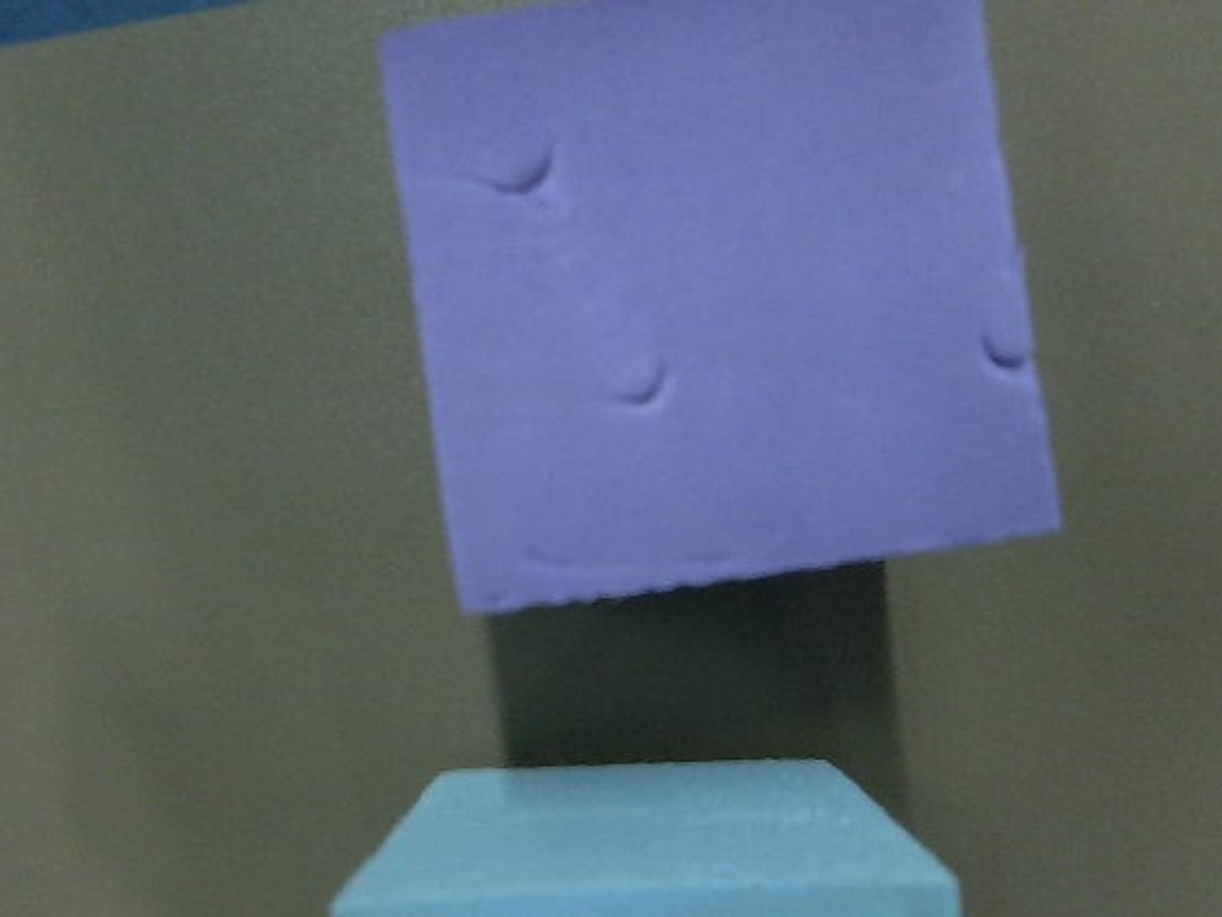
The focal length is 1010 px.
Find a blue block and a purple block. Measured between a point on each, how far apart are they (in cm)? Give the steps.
Blue block: at (734, 904), depth ≈ 9.6 cm
Purple block: at (719, 256), depth ≈ 10.1 cm
Difference in the image plane ≈ 6.3 cm
Depth difference = 10.1 - 9.6 = 0.5 cm
Distance = √(difference in the image plane² + depth difference²) = √(6.3² + 0.5²) = 6.3 cm
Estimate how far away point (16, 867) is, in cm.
16.5
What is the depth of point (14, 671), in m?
0.16
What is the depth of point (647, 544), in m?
0.10
